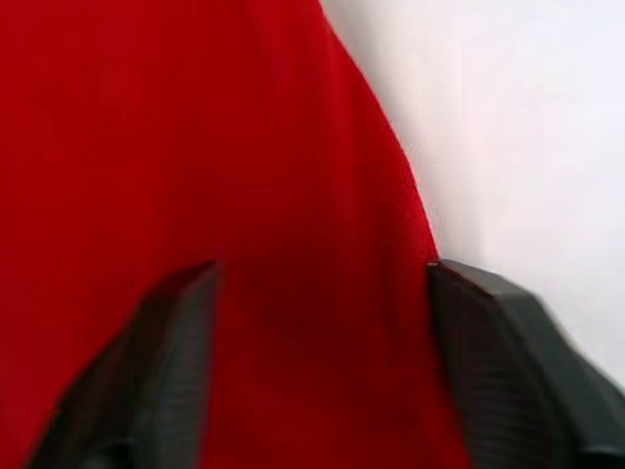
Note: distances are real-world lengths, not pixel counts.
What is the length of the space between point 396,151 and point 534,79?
0.104ft

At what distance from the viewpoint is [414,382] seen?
9.0 centimetres

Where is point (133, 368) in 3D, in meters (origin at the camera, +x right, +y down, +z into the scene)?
(-0.023, 0.017, 0.063)

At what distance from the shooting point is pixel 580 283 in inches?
3.85

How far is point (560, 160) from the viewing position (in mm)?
98

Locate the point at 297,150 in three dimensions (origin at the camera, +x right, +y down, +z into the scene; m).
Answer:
(-0.003, -0.016, 0.095)

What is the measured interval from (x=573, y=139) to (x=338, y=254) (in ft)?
0.167

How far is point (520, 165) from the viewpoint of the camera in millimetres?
99

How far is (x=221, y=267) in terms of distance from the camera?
9.5 cm

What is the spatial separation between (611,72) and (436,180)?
0.039 m

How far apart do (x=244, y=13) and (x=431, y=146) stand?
4.5 centimetres

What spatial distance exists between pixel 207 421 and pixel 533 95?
0.084m

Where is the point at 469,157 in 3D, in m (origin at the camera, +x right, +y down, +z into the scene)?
(0.031, -0.015, 0.100)

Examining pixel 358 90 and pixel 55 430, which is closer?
pixel 55 430

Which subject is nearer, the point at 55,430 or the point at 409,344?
the point at 55,430

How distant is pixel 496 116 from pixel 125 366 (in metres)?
0.080

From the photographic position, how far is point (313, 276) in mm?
95

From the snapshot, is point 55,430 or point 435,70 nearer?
point 55,430

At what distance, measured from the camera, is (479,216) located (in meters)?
0.100

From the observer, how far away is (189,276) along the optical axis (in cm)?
8.5

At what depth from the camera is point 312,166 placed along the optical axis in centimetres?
9.5
